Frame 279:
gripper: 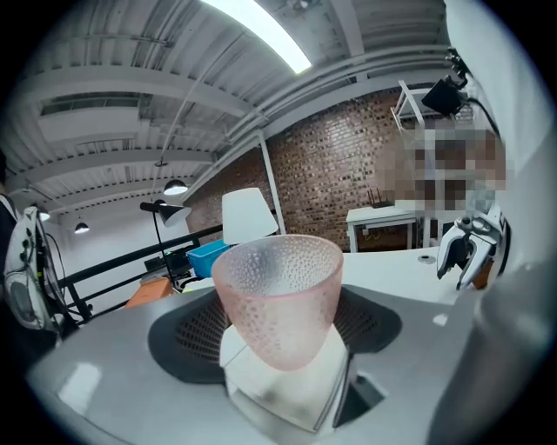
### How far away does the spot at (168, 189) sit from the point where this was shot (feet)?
7 feet

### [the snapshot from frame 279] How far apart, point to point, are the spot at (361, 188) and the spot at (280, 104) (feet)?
6 feet

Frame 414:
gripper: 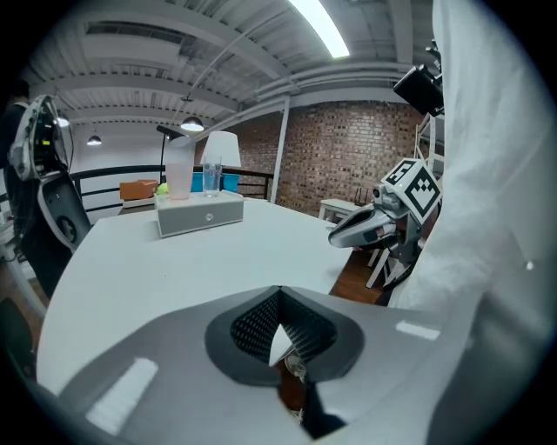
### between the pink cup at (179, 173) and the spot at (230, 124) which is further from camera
the spot at (230, 124)

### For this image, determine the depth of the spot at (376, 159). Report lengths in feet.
5 feet

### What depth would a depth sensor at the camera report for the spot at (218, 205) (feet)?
1 foot

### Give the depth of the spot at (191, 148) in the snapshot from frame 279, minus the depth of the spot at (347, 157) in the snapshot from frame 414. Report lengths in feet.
3 feet

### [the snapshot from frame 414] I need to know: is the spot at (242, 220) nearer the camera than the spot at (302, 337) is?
no

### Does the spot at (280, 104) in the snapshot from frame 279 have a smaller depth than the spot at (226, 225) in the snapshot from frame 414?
no

